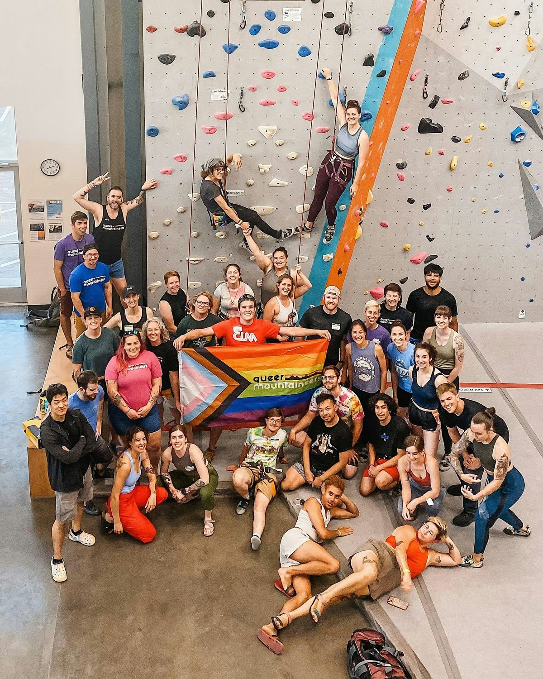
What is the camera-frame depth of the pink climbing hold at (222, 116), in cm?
800.8
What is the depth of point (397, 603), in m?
5.375
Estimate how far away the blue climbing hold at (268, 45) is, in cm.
779.3
